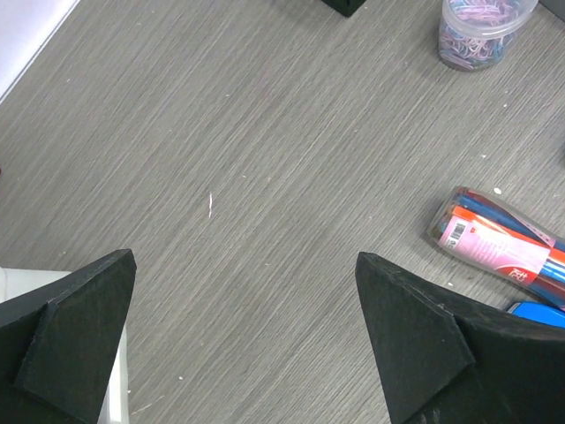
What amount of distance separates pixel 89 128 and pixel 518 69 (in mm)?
421

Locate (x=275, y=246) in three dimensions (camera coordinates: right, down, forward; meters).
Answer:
(-0.007, 0.031, 0.340)

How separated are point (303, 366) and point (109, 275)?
0.766 ft

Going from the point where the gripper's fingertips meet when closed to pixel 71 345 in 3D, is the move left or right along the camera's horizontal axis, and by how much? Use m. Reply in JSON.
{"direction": "left", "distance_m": 0.038}

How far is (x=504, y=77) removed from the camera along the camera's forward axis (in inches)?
12.73

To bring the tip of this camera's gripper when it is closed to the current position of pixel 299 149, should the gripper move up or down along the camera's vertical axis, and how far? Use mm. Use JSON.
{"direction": "up", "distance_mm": 76}

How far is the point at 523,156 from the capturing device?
308mm

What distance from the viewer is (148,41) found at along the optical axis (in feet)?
1.381

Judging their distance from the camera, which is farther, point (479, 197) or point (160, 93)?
point (160, 93)

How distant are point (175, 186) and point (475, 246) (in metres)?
0.266

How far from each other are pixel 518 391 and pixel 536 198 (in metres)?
0.283

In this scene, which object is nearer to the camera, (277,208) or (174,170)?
(277,208)

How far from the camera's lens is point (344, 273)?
32.2 centimetres

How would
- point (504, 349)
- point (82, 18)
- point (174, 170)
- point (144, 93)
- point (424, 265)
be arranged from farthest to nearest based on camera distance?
point (82, 18), point (144, 93), point (174, 170), point (424, 265), point (504, 349)

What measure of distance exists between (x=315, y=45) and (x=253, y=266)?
21.8 cm

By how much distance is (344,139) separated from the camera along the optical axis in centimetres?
34.5

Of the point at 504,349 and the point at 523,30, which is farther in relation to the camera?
the point at 523,30

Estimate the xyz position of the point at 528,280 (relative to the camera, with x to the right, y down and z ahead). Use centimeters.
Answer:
(15.9, 4.5, 26.0)

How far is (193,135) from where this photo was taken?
38.3cm

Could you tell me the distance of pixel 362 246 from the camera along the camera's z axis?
12.70 inches

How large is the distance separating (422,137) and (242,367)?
0.248m

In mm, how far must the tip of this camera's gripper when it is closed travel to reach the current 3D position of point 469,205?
187

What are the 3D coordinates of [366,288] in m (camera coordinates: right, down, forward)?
(0.030, 0.027, 0.140)

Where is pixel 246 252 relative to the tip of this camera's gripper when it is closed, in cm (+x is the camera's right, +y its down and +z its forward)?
(-1.7, 1.8, 19.6)

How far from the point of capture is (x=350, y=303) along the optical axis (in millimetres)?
316

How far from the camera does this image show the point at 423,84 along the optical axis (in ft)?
1.108

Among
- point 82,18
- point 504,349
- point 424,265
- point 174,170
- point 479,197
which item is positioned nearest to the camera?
point 504,349
